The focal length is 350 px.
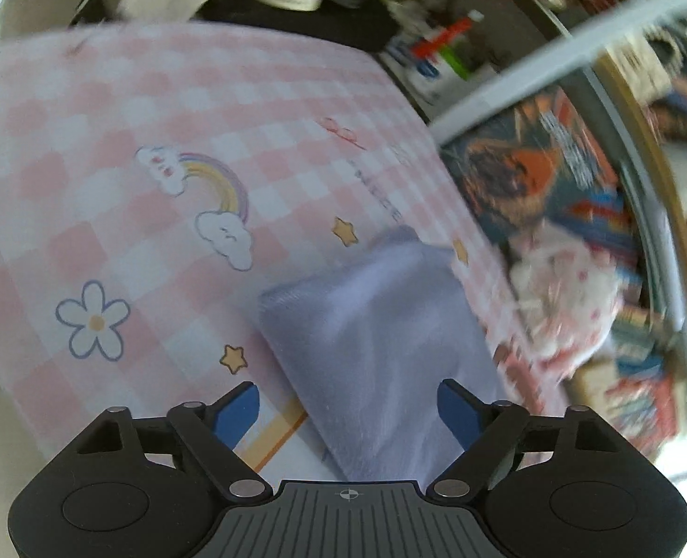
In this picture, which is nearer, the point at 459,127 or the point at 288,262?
the point at 288,262

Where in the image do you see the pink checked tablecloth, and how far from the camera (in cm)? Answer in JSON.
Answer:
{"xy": [116, 134], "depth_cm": 17.1}

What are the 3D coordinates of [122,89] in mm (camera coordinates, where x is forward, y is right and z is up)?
(182, -154, 135)

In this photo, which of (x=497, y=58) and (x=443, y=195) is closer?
(x=443, y=195)

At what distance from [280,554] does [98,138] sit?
22.5 centimetres

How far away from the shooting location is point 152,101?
0.197m

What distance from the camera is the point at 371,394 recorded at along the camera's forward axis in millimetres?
192

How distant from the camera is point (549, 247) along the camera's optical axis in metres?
0.465

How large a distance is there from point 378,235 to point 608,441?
10.21 inches

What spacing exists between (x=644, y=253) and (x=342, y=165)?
1.712 ft

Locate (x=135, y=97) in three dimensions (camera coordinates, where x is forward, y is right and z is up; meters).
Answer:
(0.188, -0.144, 0.129)

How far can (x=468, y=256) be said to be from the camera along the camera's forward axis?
16.78 inches

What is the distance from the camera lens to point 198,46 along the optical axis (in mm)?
246

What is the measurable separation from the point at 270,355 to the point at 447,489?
14.9cm

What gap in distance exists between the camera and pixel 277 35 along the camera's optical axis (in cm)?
33.8

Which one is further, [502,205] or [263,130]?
[502,205]

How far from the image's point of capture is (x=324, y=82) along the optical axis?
35.9 centimetres

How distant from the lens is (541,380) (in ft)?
1.567
